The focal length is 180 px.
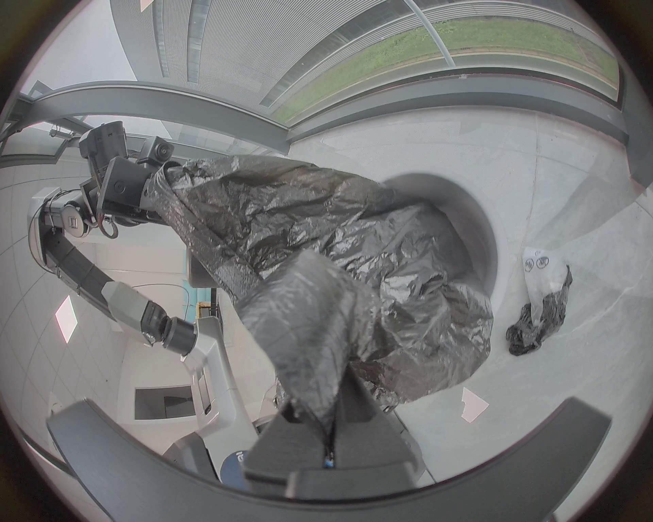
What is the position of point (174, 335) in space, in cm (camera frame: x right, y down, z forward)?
(-34.0, 16.5, 30.2)

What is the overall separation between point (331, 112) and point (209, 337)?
90.2 cm

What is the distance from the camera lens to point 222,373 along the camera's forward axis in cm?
28.1

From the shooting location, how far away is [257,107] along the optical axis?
714 mm

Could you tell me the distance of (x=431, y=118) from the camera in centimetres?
35.3

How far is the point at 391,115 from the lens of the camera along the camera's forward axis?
1.465ft

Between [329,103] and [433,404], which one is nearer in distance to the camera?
[433,404]

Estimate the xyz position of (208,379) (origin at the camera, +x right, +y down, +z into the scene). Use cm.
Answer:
(-24.3, 24.3, 28.2)

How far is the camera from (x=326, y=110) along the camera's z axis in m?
0.637

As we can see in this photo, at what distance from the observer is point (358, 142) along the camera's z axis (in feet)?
1.826

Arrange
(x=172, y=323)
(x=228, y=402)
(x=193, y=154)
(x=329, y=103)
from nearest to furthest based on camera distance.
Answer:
1. (x=228, y=402)
2. (x=172, y=323)
3. (x=329, y=103)
4. (x=193, y=154)

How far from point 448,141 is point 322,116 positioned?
23.22 inches

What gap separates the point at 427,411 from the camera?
325mm

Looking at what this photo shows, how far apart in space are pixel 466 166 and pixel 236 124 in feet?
3.508

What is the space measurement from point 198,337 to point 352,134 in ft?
2.650

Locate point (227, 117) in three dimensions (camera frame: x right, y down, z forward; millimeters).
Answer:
(-530, -777, 704)

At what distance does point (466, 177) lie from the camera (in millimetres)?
307

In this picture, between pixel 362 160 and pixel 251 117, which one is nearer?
pixel 362 160

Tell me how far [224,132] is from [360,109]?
0.724 m

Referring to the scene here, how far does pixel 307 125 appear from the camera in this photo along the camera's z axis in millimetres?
752

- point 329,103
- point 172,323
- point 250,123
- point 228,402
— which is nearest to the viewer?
point 228,402

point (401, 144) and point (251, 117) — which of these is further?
point (251, 117)

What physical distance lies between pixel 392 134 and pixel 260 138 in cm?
78.4
